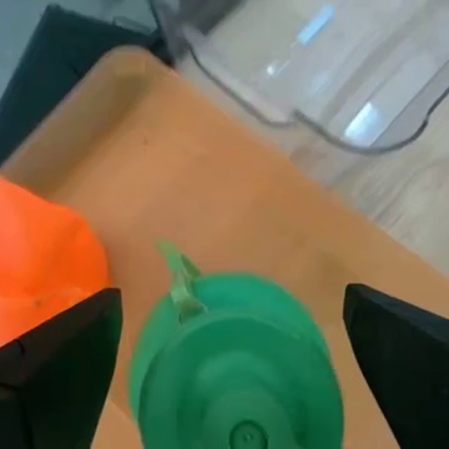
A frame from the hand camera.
Operator: Tell the distance of the fingers tips to the green bottle.
Robot: roughly 1.6 centimeters
